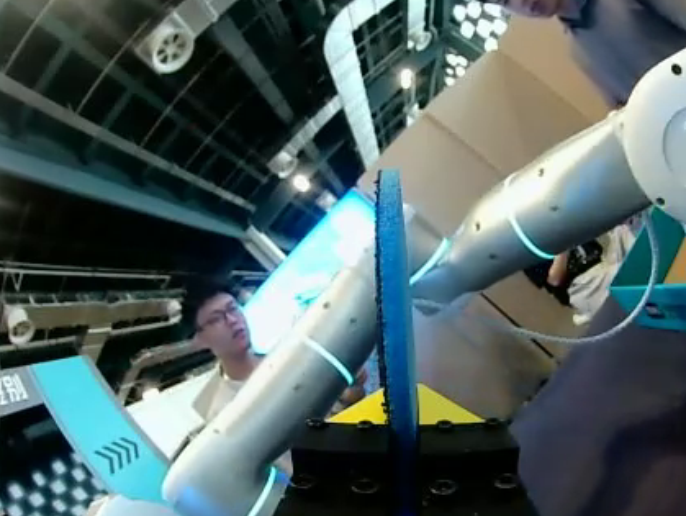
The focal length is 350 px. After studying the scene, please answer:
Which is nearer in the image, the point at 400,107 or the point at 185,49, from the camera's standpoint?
the point at 185,49

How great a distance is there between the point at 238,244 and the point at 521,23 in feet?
25.11

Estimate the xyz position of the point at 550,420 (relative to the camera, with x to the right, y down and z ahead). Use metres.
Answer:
(0.483, 0.398, 0.653)

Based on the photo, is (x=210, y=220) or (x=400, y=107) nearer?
(x=210, y=220)

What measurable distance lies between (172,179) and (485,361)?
21.096 feet

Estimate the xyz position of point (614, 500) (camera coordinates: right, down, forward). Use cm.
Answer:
(40.6, 39.6, 31.3)

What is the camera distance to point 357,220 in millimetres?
1898

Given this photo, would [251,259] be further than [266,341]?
Yes

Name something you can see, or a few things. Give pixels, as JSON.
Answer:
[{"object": "insole", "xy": [390, 282]}]

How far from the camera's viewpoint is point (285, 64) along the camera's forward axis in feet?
18.93

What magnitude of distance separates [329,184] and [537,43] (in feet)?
22.31

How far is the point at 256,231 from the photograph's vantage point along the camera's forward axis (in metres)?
7.94

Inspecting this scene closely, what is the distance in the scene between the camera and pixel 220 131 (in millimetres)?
6159

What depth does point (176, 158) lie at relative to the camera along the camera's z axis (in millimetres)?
5856

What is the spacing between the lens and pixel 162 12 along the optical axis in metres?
3.20

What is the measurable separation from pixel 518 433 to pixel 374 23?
7324mm

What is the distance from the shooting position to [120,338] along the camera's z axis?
6416 mm

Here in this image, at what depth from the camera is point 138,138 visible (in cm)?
497.1
